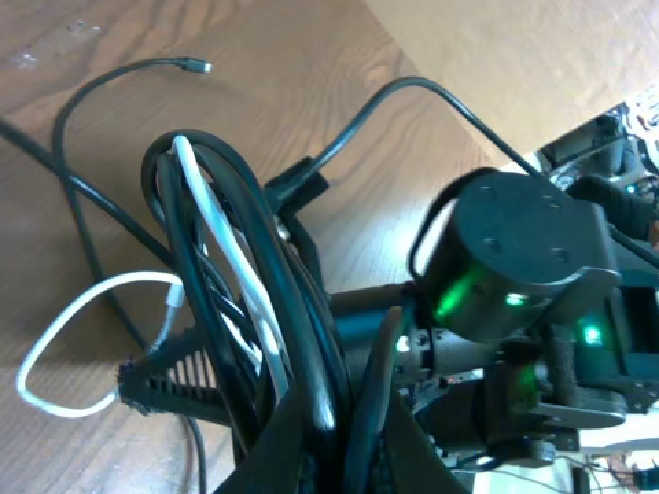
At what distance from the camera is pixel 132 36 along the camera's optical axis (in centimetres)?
40.7

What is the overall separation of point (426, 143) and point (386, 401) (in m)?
0.672

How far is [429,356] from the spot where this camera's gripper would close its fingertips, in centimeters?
13.0

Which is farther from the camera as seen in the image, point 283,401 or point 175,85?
point 175,85

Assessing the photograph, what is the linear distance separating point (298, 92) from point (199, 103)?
14.5cm

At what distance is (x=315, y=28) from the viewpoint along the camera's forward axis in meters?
0.617

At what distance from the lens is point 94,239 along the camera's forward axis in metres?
0.318

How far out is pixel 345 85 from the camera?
0.610m

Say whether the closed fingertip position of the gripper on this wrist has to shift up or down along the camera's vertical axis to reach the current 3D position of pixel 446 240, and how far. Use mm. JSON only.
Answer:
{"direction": "up", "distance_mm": 36}

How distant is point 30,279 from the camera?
284mm

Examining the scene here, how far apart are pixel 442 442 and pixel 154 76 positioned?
1.372ft

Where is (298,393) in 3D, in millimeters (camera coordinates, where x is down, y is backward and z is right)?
(25, -76, -5)

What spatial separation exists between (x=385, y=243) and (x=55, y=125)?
0.346 metres

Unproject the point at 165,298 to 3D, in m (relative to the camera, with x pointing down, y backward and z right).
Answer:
(0.038, -0.335, -0.121)

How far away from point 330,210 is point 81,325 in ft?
0.890

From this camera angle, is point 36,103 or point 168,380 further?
point 36,103

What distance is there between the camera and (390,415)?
0.076 meters

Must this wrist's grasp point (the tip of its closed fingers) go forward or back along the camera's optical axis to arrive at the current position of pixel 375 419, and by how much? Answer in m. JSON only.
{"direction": "back", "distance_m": 0.023}

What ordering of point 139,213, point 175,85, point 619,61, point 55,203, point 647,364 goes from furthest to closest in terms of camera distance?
point 619,61
point 175,85
point 139,213
point 55,203
point 647,364

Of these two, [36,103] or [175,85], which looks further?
[175,85]

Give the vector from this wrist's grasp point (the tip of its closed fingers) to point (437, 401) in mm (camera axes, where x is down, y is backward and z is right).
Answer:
(106, -303, 95)

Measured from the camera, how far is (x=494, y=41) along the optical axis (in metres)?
0.720

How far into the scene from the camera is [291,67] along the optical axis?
546 millimetres

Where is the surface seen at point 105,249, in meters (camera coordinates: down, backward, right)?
(0.001, -0.320, -0.158)

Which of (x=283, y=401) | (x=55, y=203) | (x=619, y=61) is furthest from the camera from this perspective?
(x=619, y=61)

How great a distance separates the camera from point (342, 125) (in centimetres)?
56.8

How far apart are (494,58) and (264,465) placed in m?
0.813
